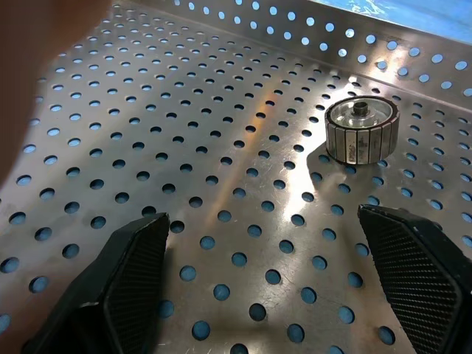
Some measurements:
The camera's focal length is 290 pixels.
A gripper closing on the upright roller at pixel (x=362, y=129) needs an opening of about 0.035 m.
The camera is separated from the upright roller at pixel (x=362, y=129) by 0.140 m.
